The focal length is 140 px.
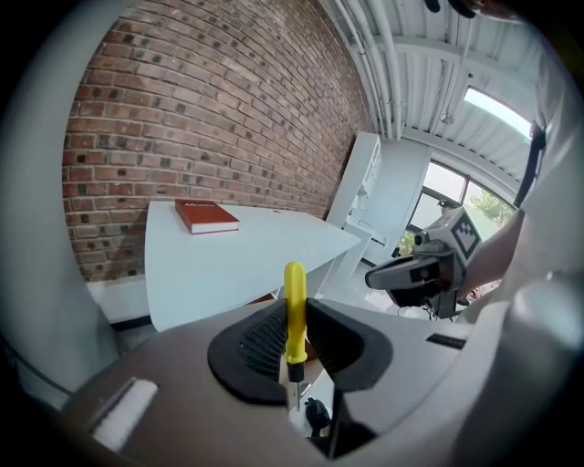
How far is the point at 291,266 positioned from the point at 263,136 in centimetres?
86.3

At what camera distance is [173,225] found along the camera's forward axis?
35.3cm

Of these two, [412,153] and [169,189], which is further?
[412,153]

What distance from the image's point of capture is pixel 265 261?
37.8 cm

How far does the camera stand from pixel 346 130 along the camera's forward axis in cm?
135.7

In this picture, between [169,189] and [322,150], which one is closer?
[169,189]

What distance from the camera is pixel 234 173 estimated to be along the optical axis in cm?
70.0

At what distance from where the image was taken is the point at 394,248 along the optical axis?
2.323 meters

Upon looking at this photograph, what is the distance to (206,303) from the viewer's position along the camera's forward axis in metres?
0.196

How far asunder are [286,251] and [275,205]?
0.660 metres

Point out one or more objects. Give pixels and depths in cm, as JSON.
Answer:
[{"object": "yellow-handled screwdriver", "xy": [295, 300], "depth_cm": 11.1}]

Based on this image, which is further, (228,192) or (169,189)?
(228,192)

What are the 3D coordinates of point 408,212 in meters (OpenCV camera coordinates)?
(2.112, -0.332, 2.145)

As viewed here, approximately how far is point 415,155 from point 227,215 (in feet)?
10.688

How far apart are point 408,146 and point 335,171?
78.21 inches

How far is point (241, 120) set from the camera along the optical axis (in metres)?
0.579

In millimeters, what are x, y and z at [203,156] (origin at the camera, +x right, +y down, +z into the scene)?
(-435, -353, 536)

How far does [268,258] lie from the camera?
1.306ft
